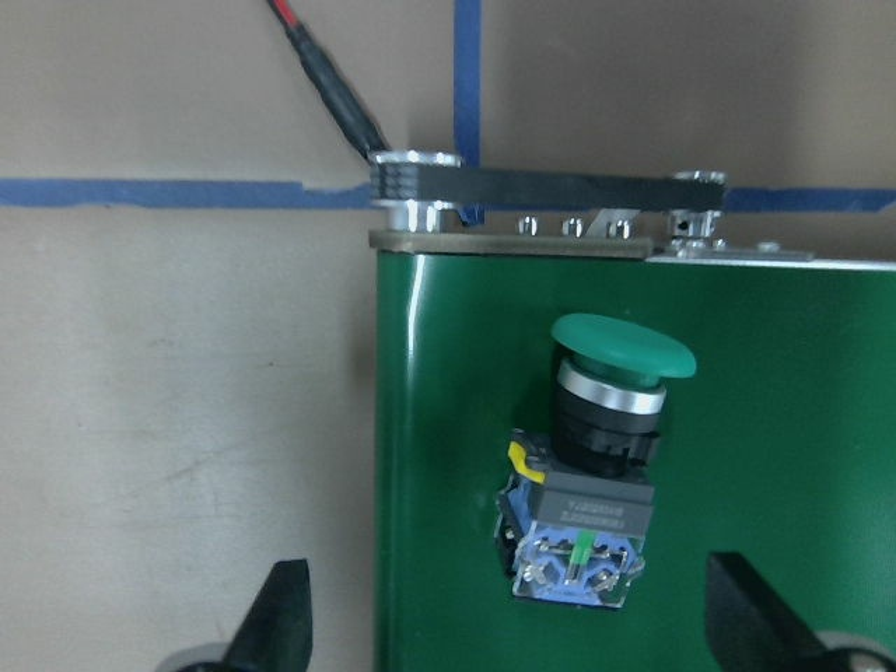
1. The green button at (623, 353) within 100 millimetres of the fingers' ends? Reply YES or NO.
YES
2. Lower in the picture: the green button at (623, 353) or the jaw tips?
the jaw tips
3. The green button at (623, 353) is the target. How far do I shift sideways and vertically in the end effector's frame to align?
right 35 millimetres; up 51 millimetres
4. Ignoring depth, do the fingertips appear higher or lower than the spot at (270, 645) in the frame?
higher
